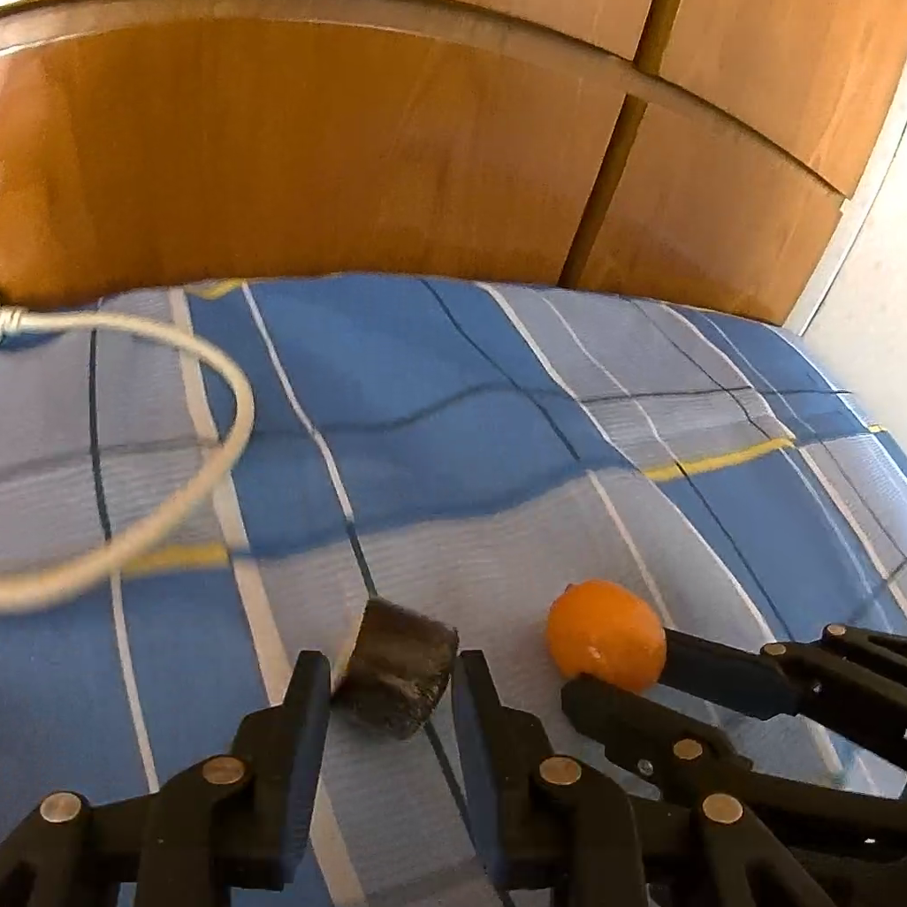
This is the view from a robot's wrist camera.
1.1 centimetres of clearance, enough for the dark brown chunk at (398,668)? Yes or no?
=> No
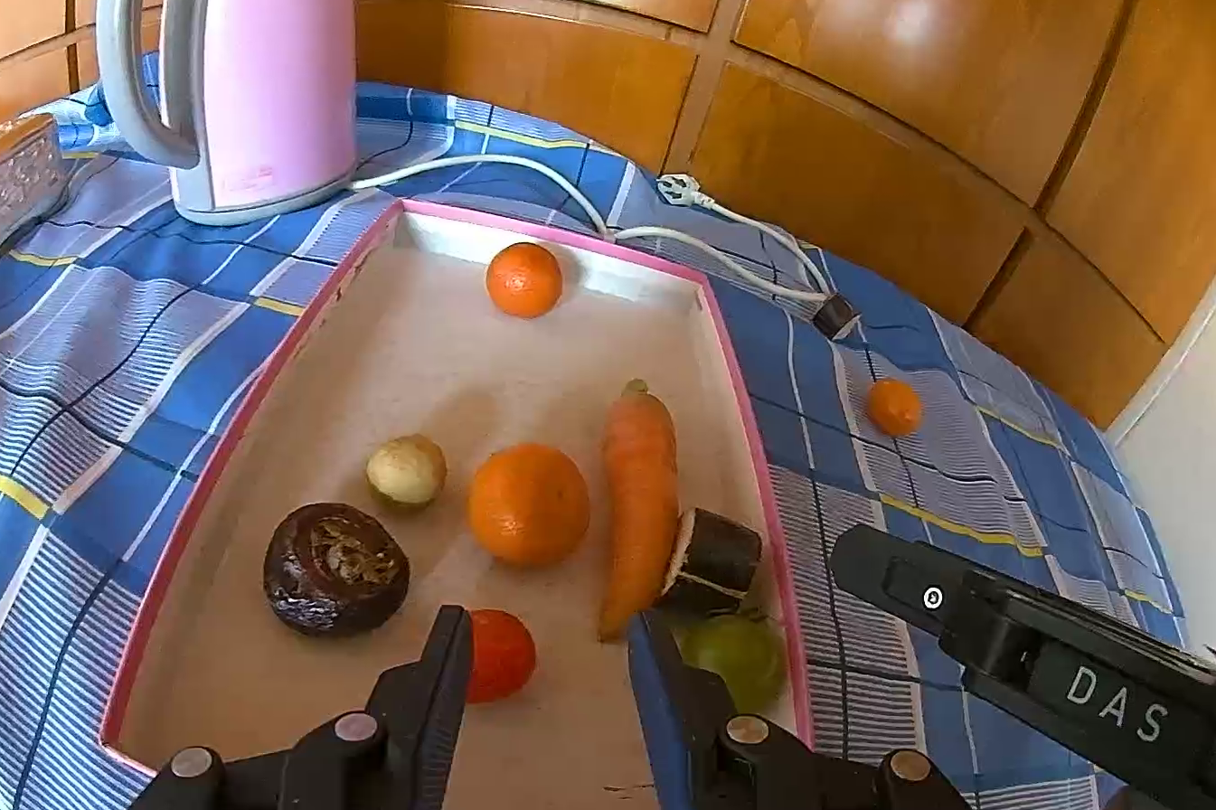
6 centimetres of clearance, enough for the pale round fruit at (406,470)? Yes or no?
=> Yes
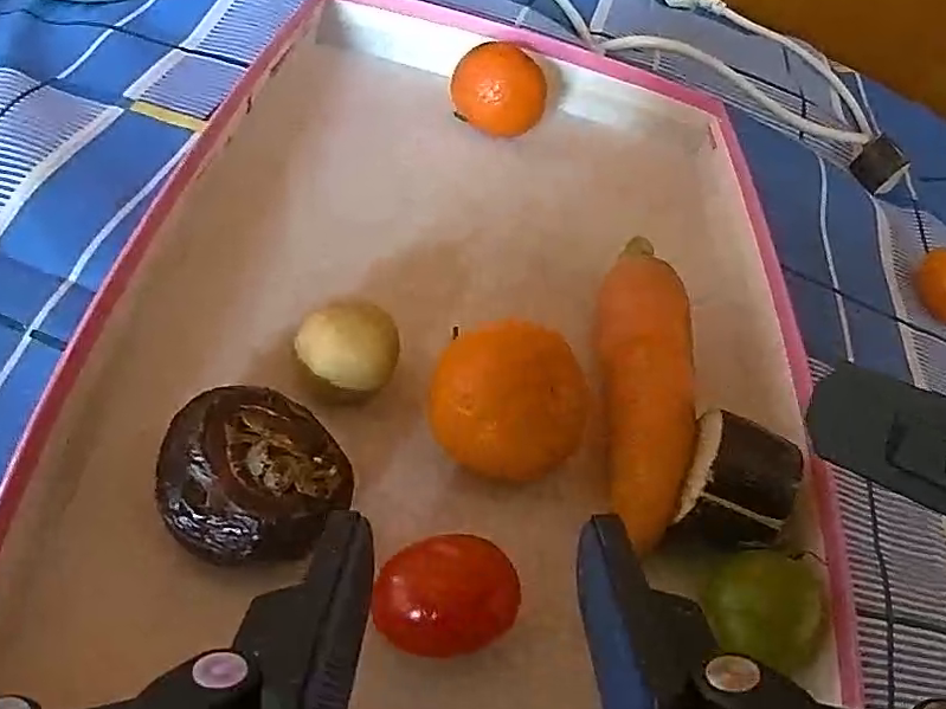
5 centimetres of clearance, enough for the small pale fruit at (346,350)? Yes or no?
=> Yes
